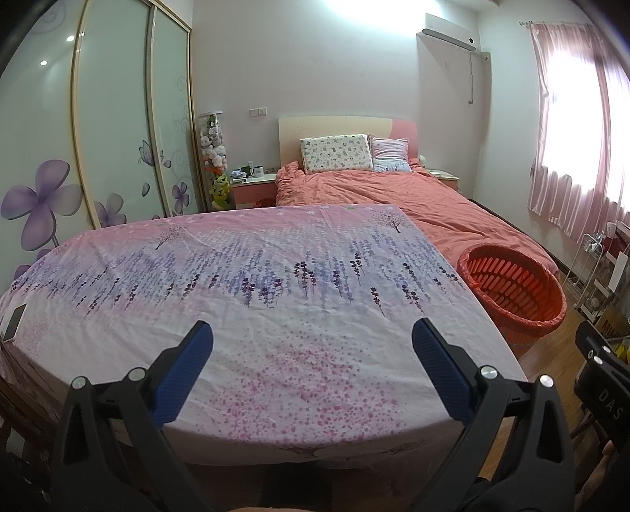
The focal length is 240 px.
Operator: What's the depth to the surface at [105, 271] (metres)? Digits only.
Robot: 0.39
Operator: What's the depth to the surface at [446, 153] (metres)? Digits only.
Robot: 2.39
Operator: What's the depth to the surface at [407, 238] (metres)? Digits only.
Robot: 0.48
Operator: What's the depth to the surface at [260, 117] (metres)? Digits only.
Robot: 2.03
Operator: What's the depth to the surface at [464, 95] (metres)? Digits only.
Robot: 1.99
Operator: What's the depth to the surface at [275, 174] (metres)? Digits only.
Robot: 2.17
